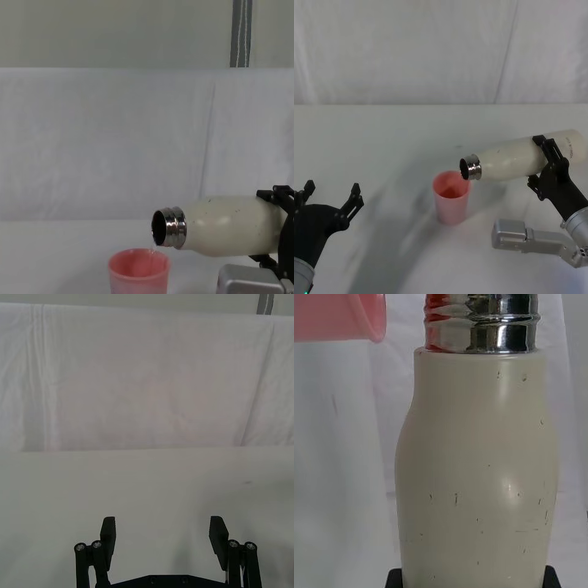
Tell me the distance from the camera to the thermos seen at column 477, row 480. Write numbers in words.
Four inches.
Estimate depth: the cup lid seen at column 481, row 316. Write numbers in words.
Four inches.
How far is the surface at column 305, row 486 to the cup lid seen at column 481, row 316? Write numbers in words.
Seven inches.
